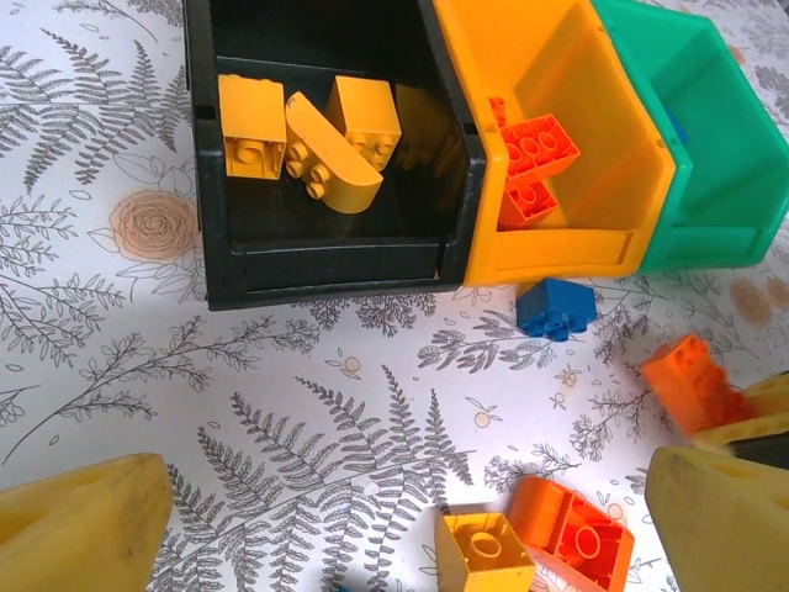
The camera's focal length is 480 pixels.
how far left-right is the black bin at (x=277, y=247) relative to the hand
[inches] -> Left: 2.0 in
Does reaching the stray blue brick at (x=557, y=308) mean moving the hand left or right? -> Right
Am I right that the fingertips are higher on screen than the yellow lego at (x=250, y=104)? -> No
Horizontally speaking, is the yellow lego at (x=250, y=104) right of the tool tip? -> No
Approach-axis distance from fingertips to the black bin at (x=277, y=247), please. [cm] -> Approximately 11.7 cm
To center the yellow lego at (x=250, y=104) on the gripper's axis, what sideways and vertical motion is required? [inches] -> Left: 3.0 in / up: 2.1 in
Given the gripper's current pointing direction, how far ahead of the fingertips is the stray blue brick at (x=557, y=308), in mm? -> Approximately 156 mm
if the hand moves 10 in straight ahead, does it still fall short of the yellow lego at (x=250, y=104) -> No
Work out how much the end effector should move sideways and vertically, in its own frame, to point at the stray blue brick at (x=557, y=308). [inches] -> Right: 3.2 in / down: 1.8 in
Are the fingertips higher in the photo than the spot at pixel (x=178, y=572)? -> Yes
